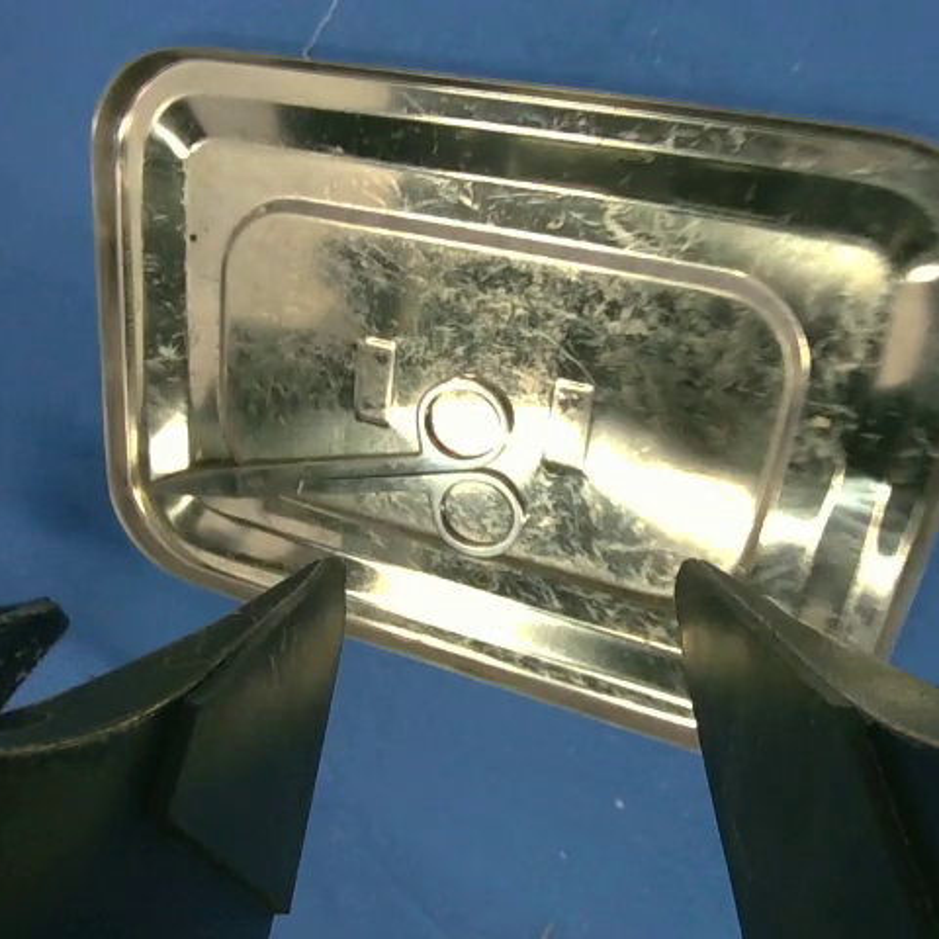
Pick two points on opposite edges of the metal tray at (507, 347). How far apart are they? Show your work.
True size ~ 16.8 cm
Edges: (492, 678), (572, 92)
Size in the image = sqrt((572 - 492)**2 + (678 - 92)**2) = 591 px
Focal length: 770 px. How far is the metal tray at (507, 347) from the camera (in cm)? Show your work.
Depth = focal length * true size / size in the image = 770 * 16.8 / 591 = 21.9 cm
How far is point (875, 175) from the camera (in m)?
0.17
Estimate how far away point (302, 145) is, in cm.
21.4
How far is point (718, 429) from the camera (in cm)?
20.1
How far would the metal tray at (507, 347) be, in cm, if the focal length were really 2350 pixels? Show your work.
Depth = focal length * true size / size in the image = 2350 * 16.8 / 591 = 66.8 cm
